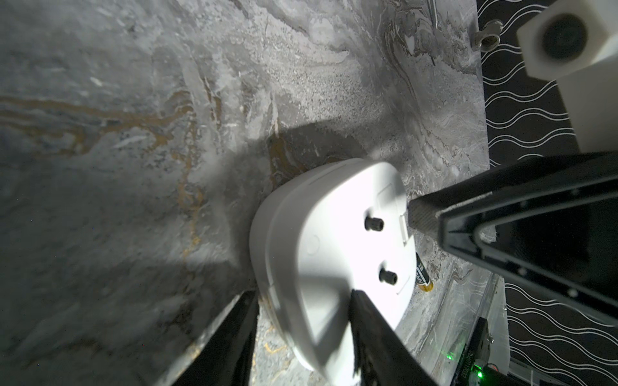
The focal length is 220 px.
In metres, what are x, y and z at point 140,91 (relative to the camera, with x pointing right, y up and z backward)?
(-0.059, 0.031, -0.078)

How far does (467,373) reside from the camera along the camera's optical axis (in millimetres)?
317

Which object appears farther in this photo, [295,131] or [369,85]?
[369,85]

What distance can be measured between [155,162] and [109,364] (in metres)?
0.066

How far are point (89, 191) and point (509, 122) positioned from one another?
2.031 ft

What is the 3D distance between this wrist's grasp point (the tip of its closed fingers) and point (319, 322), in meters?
0.016

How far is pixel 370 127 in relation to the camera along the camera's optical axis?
6.64 inches

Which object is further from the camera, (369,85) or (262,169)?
(369,85)

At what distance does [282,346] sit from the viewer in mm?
116

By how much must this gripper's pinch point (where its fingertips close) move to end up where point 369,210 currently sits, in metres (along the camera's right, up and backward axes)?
(0.031, 0.038, -0.006)

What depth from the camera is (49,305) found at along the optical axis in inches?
2.53

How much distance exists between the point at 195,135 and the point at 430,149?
241mm

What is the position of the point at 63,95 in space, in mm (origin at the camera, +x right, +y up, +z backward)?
(-74, 25, -66)

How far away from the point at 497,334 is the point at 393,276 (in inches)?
23.28

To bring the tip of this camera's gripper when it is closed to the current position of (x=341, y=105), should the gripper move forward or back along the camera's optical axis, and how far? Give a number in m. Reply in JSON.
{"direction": "forward", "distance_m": 0.051}

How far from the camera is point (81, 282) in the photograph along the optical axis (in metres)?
0.069

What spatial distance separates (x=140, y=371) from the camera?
0.078m

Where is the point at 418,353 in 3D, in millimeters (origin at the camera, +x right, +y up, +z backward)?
(117, -164, -221)

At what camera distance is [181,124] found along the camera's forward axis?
0.086m

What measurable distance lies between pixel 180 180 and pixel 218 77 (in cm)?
4.5

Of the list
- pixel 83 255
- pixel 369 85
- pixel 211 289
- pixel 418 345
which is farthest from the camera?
pixel 418 345

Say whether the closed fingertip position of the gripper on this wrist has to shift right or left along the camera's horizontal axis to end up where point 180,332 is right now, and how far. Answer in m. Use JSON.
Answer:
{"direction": "left", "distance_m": 0.049}

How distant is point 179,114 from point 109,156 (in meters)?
0.027

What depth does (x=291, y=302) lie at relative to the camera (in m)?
0.078

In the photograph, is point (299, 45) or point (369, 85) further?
point (369, 85)

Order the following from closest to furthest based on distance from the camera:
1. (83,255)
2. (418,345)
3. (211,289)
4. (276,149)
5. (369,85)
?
(83,255), (211,289), (276,149), (369,85), (418,345)

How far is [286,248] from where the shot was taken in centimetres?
7.9
